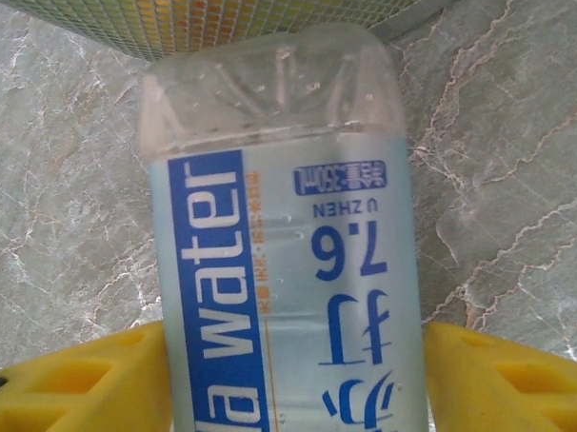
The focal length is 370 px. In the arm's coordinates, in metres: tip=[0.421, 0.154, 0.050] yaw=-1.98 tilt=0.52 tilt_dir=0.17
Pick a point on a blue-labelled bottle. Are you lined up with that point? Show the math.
Blue-labelled bottle: pixel (272, 134)
Going straight down, the gripper lands at: (304, 340)
Offset right in the image ≈ 0.003 m
Offset up in the image ≈ 0.047 m
Image right, in the arm's axes = (cos(yaw), sin(yaw)) = (cos(-1.98), sin(-1.98)) = (-0.398, -0.917)
Image up, in the arm's axes = (-sin(yaw), cos(yaw)) = (0.917, -0.398)
Move = offset right × image right + offset up × image up = 0.003 × (-0.398, -0.917) + 0.047 × (0.917, -0.398) = (0.042, -0.021) m
Target = tip + move = (0.421, 0.154) + (0.042, -0.021) = (0.463, 0.133) m
Length of the move = √(0.042² + (-0.021)²) = 0.047 m
Lined up (within 0.02 m)? 0.047 ≥ 0.02, so no
